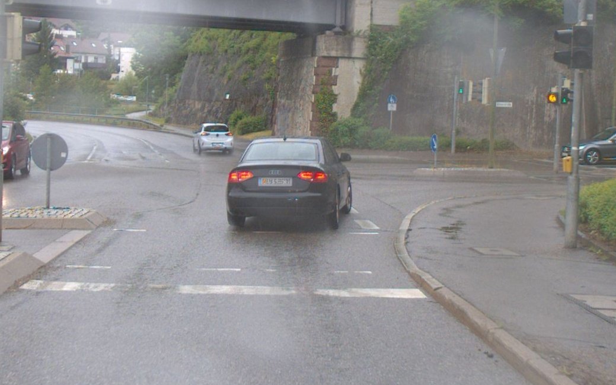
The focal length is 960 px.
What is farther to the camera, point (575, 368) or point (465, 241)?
point (465, 241)

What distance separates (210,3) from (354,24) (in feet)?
23.9

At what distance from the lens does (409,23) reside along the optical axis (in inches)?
1804

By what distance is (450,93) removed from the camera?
1796 inches

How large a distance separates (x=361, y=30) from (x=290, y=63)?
6866 mm

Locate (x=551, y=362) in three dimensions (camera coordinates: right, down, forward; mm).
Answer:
(1544, 1025, 6216)

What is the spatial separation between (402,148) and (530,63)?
7020 mm

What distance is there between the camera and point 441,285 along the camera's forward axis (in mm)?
9539

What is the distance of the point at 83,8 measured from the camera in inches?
1779

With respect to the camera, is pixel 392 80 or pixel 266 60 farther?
pixel 266 60

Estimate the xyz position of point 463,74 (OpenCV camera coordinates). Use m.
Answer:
(7.36, -5.34, 45.31)

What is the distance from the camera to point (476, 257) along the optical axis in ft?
39.1

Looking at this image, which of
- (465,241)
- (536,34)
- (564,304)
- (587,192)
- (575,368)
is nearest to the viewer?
(575,368)

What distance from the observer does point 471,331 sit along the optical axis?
25.3 ft

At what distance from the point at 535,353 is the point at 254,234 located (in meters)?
8.00

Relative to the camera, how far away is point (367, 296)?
908cm

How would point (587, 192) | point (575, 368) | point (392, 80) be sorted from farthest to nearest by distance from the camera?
point (392, 80) → point (587, 192) → point (575, 368)

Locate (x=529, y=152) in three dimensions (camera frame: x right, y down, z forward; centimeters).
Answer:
(997, -176, 4347)

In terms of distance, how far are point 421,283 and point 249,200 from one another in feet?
15.7

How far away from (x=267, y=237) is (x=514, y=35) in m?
33.2

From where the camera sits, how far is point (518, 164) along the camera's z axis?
38049mm

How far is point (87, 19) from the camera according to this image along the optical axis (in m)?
52.2

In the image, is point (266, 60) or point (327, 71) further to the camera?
point (266, 60)
